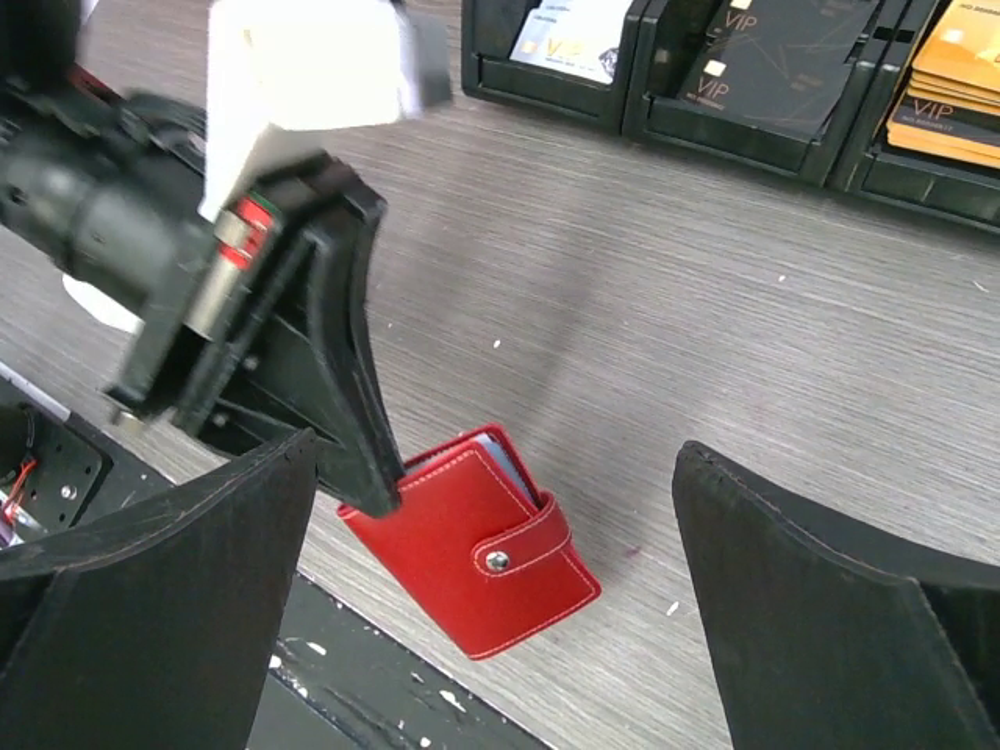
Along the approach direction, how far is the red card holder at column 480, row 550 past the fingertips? About 2.1 cm
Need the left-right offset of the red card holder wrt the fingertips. Left by 0.6 cm
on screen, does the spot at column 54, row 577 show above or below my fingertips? Below
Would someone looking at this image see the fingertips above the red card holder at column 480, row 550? Yes
